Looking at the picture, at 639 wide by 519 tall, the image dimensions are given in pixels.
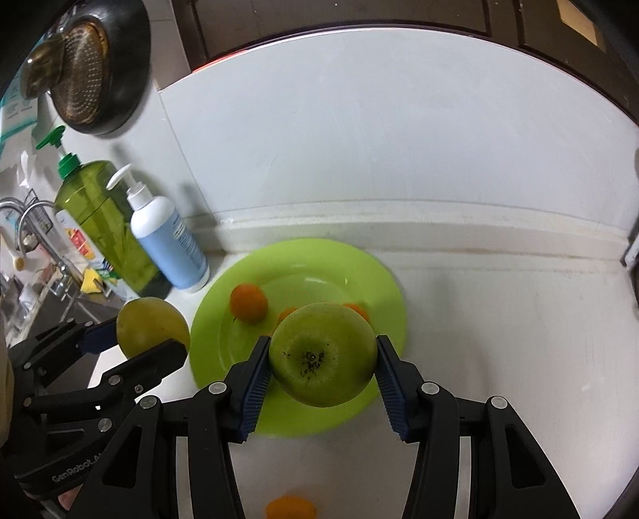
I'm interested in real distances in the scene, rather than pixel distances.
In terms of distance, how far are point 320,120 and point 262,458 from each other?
310mm

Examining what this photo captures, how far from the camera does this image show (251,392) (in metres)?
0.079

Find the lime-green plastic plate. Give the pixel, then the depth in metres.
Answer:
[359,263], 0.265 metres

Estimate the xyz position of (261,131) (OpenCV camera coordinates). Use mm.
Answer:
(-63, -147, 216)

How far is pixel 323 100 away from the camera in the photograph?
0.609ft

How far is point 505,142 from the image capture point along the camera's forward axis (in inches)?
6.77

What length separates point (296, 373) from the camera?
94 millimetres

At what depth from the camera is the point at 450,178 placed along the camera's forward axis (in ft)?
0.733

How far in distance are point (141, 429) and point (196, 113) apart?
0.922 feet

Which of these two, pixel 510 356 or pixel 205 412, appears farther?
pixel 510 356

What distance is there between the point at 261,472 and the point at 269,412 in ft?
0.192

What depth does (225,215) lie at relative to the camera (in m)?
0.314

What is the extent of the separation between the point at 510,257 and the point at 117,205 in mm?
501

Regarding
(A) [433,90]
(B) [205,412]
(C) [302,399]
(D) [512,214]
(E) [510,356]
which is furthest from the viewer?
(D) [512,214]

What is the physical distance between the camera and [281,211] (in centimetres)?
29.5

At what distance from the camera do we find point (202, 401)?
0.218 feet

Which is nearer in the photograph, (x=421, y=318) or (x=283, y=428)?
(x=283, y=428)

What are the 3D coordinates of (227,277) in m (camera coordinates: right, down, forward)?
(-0.116, 0.004, 0.284)
